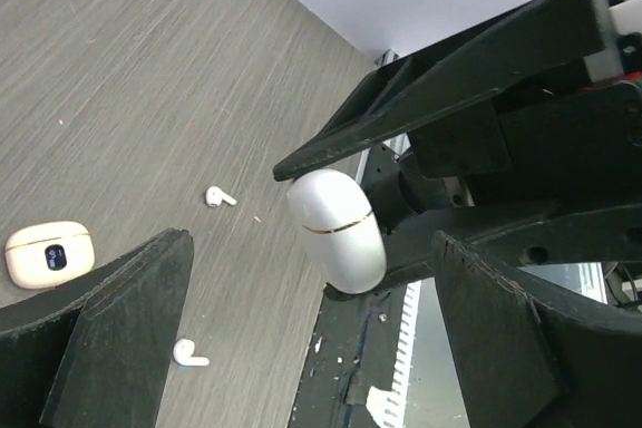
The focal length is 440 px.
- distance from camera to the cream charging case at (48, 254): 12 inches
- the cream charging case at (48, 254) offset left or right: 7 inches left
- the white earbud at (184, 348) L/R: left
